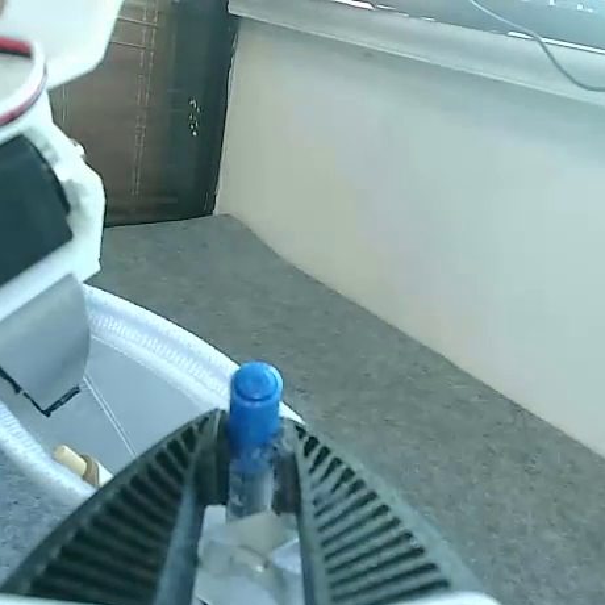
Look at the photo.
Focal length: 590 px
Find the true width of the blue-capped marker. Answer in centimeters. Tell me briefly. Answer: Edge to edge, the blue-capped marker spans 1.0 centimeters.
How far does the blue-capped marker extend at its longest in centimeters? Tell me briefly. Answer: The maximum extent of the blue-capped marker is roughly 3.1 centimeters.
please estimate depth for the blue-capped marker
Answer in centimeters. Tell me briefly. Answer: The range from the camera to the blue-capped marker is 11.7 centimeters.
